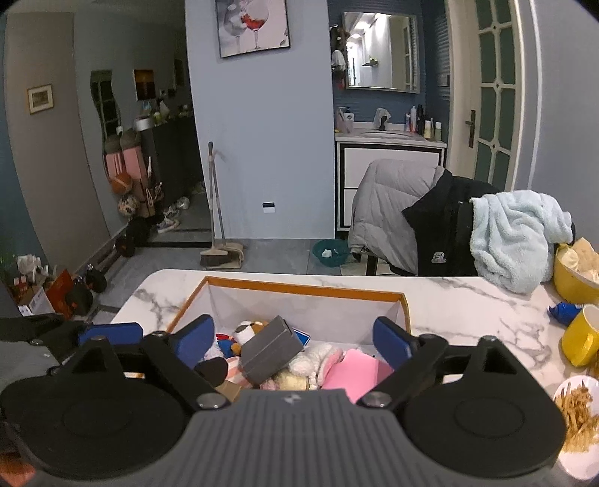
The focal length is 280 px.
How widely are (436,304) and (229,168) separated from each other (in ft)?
5.48

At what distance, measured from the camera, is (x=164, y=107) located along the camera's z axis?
9.102 feet

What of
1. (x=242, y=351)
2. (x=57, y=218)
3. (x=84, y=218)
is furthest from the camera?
(x=84, y=218)

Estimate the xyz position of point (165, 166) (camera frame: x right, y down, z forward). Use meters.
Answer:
(-1.402, -0.939, 2.697)

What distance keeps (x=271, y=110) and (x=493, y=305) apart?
5.319 feet

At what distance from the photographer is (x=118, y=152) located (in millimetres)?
2265

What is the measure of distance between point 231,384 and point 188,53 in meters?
1.95

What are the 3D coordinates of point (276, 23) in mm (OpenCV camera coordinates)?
(-117, -1382, 1266)

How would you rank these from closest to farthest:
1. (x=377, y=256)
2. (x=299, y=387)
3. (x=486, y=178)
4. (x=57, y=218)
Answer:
(x=299, y=387)
(x=377, y=256)
(x=486, y=178)
(x=57, y=218)

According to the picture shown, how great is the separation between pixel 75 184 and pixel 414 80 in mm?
2990

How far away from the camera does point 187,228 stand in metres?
2.54

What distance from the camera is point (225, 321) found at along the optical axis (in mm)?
456

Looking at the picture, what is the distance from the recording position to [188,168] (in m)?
3.14

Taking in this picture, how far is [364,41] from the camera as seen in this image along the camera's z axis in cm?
171.9

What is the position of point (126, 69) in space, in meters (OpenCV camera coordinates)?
(-1.809, -1.966, 2.099)

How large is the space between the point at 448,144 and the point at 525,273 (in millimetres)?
1487

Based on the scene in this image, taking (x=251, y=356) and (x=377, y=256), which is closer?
(x=251, y=356)

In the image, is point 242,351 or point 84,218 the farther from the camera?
point 84,218

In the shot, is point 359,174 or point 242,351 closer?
point 242,351

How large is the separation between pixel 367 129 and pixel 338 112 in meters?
0.30

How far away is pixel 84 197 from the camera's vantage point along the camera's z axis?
1.93 m

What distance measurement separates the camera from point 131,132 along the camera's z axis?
227.7cm

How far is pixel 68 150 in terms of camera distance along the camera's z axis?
166.2 centimetres
